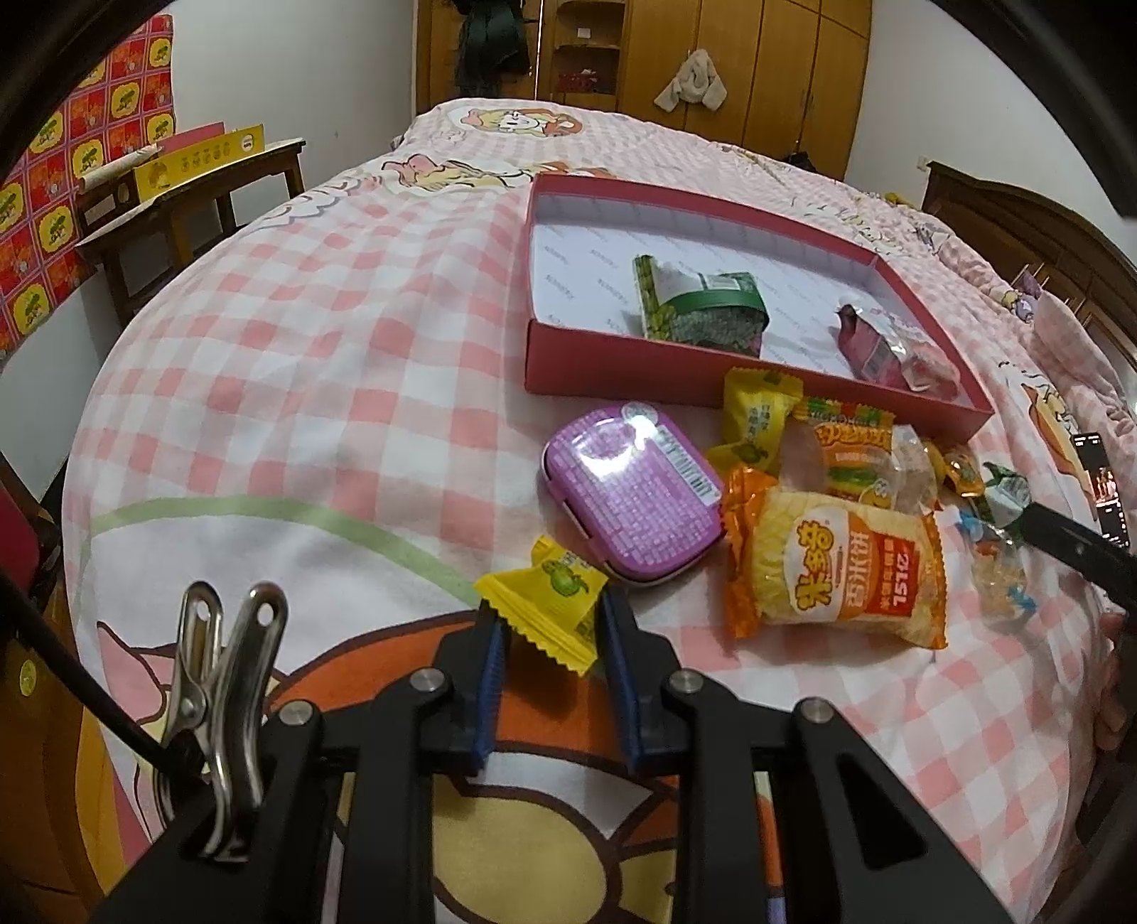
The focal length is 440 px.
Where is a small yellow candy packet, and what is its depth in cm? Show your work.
Location: (551, 608)
Endpoints: (524, 638), (583, 559)
Span in the image = √((583 − 524)² + (638 − 559)²) = 99 px
True span ≈ 2.4 cm
Depth = focal length × true span ÷ span in the image = 440 × 2.4 ÷ 99 = 10.7 cm
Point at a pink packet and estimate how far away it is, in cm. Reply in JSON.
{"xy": [889, 349], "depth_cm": 16.3}
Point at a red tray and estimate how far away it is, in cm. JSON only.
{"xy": [612, 363], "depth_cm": 14.4}
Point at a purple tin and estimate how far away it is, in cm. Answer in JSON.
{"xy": [629, 495], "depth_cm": 12.7}
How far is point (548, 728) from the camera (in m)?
0.096
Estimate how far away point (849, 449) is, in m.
0.132
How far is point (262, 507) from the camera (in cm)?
12.6
